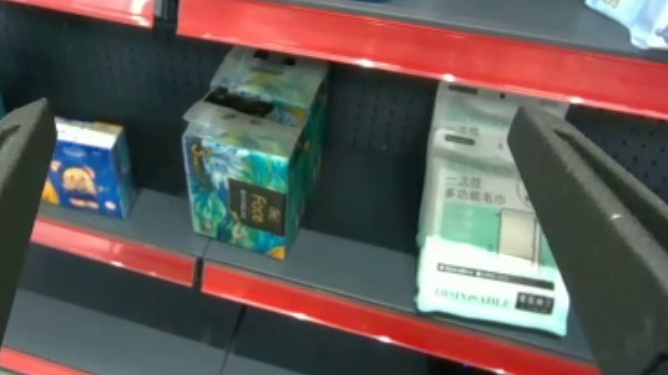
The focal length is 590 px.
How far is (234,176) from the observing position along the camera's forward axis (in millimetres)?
677

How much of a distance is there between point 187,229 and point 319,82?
0.26 metres

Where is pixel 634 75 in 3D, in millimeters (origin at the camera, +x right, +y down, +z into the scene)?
(219, -85, 474)

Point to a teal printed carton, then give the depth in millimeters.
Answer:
(252, 158), 649 millimeters

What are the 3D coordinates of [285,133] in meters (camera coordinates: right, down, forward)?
(-0.058, -0.061, 0.663)

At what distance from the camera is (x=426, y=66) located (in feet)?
1.60

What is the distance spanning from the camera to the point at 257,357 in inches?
40.19

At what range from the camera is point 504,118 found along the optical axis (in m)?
0.80

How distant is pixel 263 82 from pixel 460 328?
14.63 inches

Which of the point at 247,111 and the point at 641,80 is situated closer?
the point at 641,80

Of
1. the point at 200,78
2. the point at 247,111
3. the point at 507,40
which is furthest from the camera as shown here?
the point at 200,78

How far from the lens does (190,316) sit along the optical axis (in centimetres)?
104.4

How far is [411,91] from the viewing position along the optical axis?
865 millimetres

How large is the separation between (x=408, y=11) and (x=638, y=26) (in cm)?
17.3

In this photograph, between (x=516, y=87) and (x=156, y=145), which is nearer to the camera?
(x=516, y=87)

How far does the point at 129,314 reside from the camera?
1021 mm

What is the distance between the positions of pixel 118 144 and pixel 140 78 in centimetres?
20.7

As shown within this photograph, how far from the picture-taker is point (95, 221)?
0.75 metres
